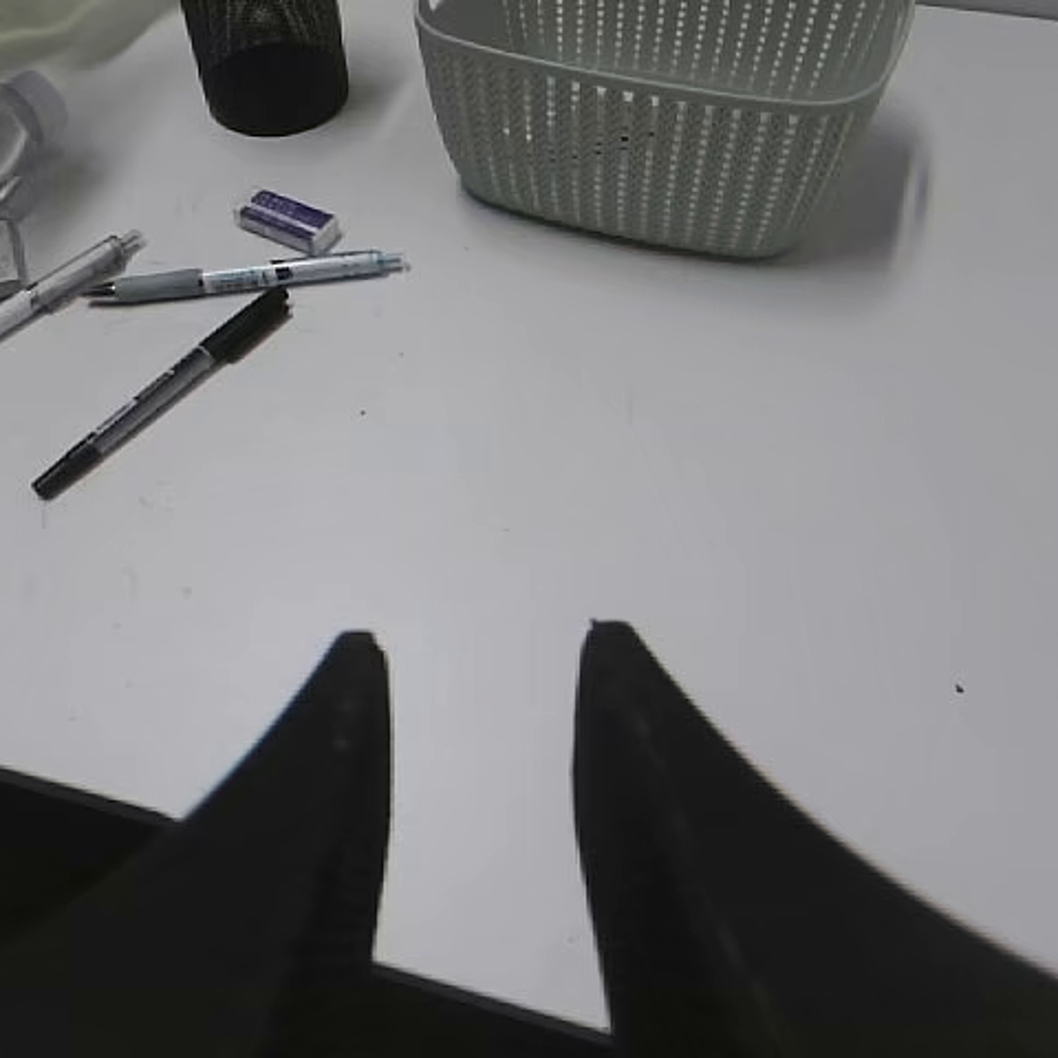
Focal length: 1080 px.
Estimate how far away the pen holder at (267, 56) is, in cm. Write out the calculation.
Physical size ≈ 7.3 cm
Opposite edges: (199, 68), (344, 68)
Size in pixels = 344 - 199 = 145 px
Distance from the camera = focal length × physical size / size in pixels = 1080 × 7.3 / 145 = 54.4 cm
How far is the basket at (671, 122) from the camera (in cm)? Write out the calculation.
Physical size ≈ 18.3 cm
Opposite edges: (441, 128), (862, 128)
Size in pixels = 862 - 441 = 421 px
Distance from the camera = focal length × physical size / size in pixels = 1080 × 18.3 / 421 = 46.9 cm
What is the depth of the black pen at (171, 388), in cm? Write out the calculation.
Physical size ≈ 13.4 cm
Opposite edges: (38, 492), (287, 299)
Size in pixels = √((287 - 38)² + (492 - 299)²) = 315 px
Distance from the camera = focal length × physical size / size in pixels = 1080 × 13.4 / 315 = 45.9 cm
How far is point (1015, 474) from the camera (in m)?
0.42
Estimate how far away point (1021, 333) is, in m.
0.46
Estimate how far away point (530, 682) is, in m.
0.37
